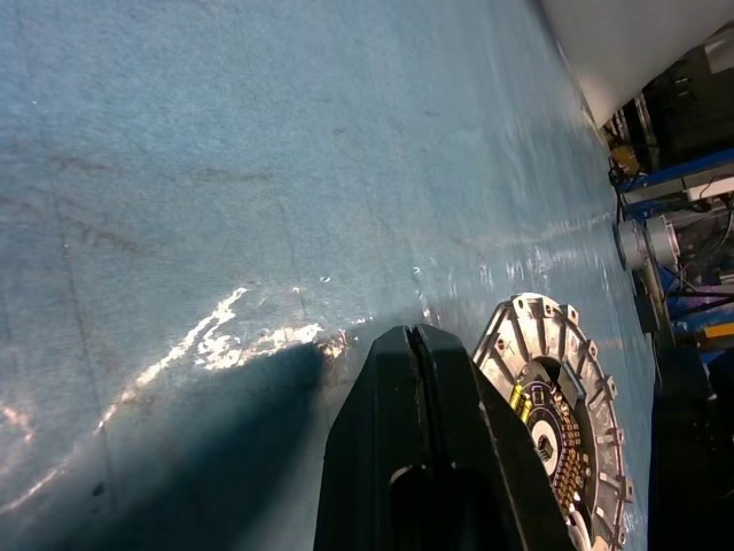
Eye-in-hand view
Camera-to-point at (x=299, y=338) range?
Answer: 10.4 cm.
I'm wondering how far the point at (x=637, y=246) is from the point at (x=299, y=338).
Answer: 78.1 cm.
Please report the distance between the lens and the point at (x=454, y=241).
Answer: 17.9 cm.
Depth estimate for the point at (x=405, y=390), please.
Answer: 7.3 cm.
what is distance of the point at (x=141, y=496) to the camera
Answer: 7.2 cm.
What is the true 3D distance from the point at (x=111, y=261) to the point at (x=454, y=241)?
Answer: 13.0 cm.
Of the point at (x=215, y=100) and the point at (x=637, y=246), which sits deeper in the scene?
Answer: The point at (x=637, y=246).
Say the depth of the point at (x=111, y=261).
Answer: 7.5 cm.
